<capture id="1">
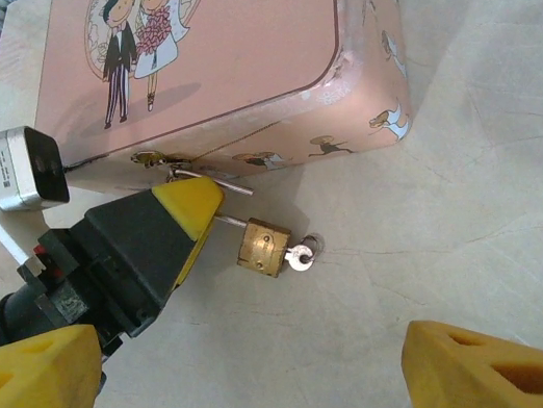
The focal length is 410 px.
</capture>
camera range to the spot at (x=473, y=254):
19.4 cm
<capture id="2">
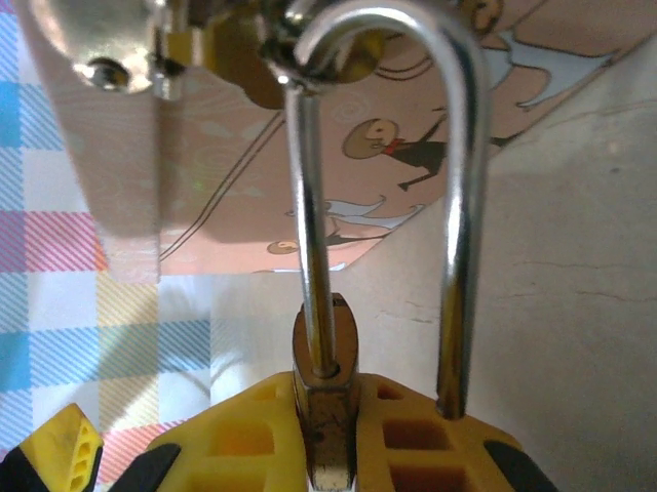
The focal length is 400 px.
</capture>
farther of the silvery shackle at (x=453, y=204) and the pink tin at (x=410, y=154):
the pink tin
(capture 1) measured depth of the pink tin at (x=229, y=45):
18.3 cm
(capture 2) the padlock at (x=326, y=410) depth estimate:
6.9 cm
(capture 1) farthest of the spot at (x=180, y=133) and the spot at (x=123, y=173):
the spot at (x=123, y=173)
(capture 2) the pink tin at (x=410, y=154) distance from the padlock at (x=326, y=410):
5.3 cm
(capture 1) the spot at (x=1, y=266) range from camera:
46.6 cm
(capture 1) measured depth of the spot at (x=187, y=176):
24.7 cm
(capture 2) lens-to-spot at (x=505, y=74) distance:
6.4 cm
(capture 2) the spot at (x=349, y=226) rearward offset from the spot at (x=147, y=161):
4.9 cm
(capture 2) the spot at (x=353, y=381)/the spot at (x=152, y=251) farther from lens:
the spot at (x=152, y=251)
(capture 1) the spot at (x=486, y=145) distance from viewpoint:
19.8 cm
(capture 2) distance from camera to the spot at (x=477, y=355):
9.7 cm
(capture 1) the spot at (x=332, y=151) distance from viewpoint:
22.8 cm
